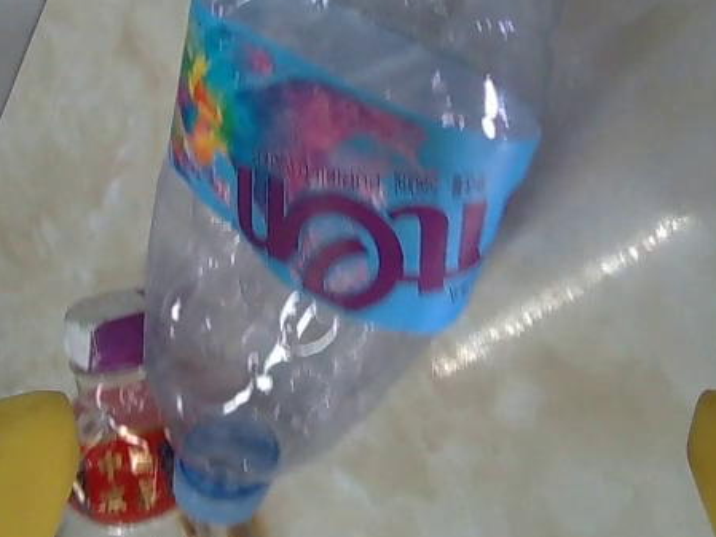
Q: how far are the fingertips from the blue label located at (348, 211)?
4.1 centimetres
